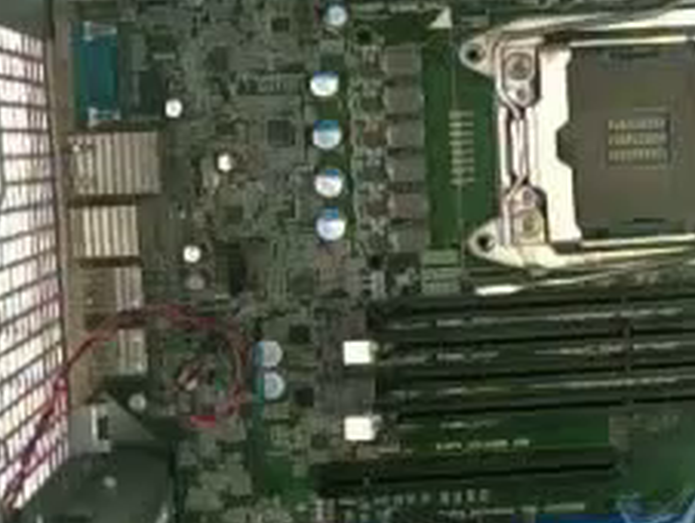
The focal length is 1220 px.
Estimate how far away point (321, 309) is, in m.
0.360
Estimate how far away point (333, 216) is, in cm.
35.5
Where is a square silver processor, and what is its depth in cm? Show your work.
Location: (641, 130)
Edge pixels: (626, 16), (642, 255)
Span in pixels = √((642 − 626)² + (255 − 16)²) = 240 px
True span ≈ 7.1 cm
Distance from the camera = focal length × true span ÷ span in pixels = 1220 × 7.1 ÷ 240 = 36.1 cm
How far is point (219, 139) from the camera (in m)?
0.358
